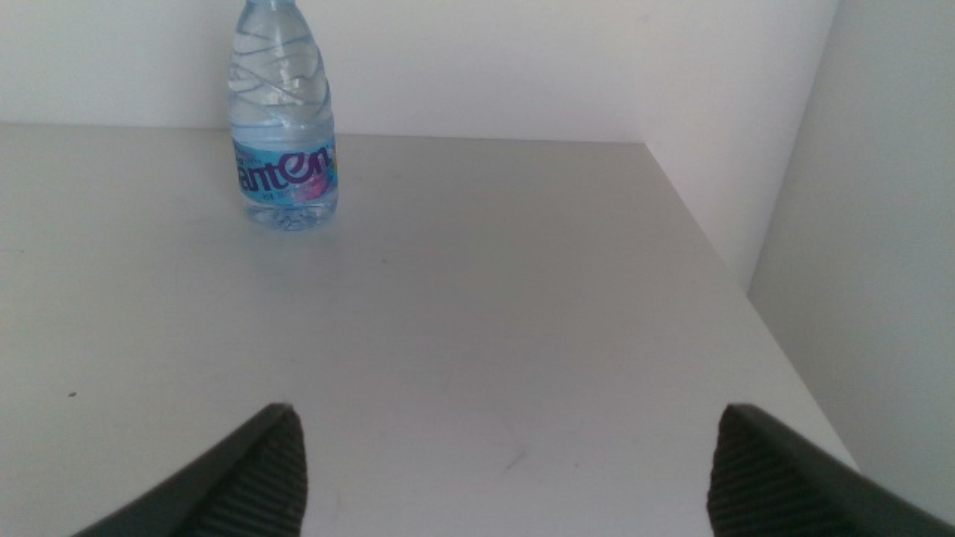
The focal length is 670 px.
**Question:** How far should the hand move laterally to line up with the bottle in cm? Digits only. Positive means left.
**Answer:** 13.2

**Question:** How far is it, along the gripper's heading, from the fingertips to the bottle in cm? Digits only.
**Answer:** 33.6

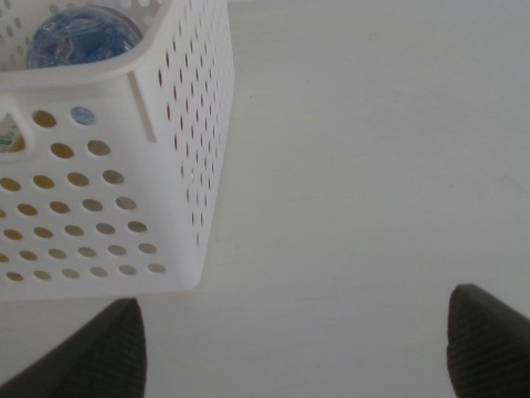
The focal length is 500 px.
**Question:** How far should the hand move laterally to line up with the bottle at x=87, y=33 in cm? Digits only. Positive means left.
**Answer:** 12.6

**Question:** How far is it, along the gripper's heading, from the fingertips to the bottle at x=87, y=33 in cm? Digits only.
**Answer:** 23.2

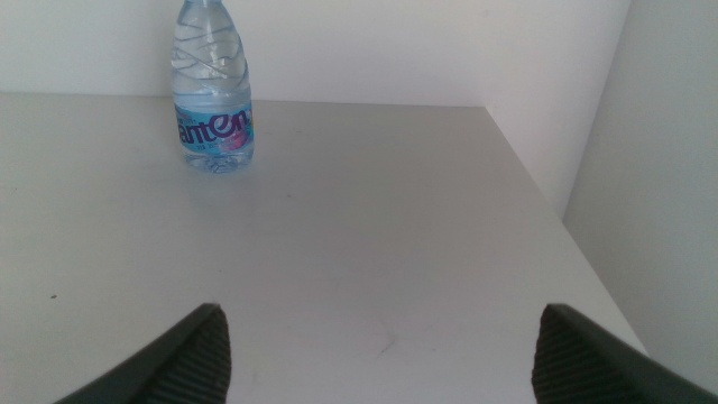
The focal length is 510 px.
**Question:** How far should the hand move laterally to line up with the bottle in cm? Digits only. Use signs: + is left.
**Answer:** 13.2

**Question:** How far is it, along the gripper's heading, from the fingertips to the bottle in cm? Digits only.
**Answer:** 33.6

